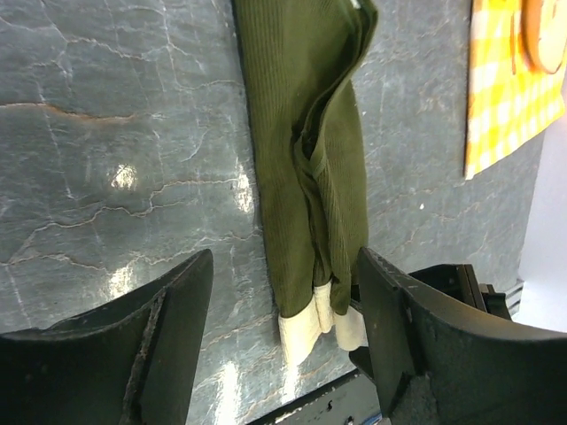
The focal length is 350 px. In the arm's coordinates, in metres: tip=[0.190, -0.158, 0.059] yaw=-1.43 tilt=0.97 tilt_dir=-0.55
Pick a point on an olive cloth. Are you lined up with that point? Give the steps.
Olive cloth: pixel (304, 48)
Where the gripper would land, going straight down: (217, 235)
Error right in the image: about 0.047 m
Error up in the image: about 0.099 m
Image right, in the arm's axes = (cos(yaw), sin(yaw)) = (cos(-1.43), sin(-1.43)) = (0.140, -0.990)
Image up, in the arm's axes = (-sin(yaw), cos(yaw)) = (0.990, 0.140)
Move = error right * image right + error up * image up = 0.047 * (0.140, -0.990) + 0.099 * (0.990, 0.140) = (0.105, -0.033) m
New position = tip + move = (0.190, -0.158) + (0.105, -0.033) = (0.295, -0.191) m
Length of the move = sqrt(0.105^2 + (-0.033)^2) = 0.110 m
Lined up (within 0.02 m)? 0.110 >= 0.02, so no
